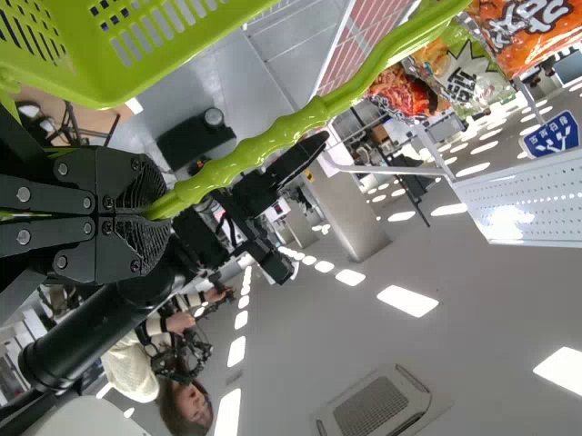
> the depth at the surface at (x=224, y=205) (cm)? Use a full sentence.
The surface at (x=224, y=205) sits 50.6 cm from the camera.
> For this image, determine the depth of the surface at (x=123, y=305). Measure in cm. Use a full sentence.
The camera sees the surface at (x=123, y=305) at a depth of 49.0 cm.
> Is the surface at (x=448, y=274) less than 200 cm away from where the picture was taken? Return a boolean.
false
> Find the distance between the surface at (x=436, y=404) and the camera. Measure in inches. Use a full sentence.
Along the camera's viewing axis, the surface at (x=436, y=404) is 89.5 in out.
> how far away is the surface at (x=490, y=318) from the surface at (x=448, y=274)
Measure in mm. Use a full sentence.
The direct distance between the surface at (x=448, y=274) and the surface at (x=490, y=318) works out to 933 mm.
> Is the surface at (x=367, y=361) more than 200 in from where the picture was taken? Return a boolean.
false
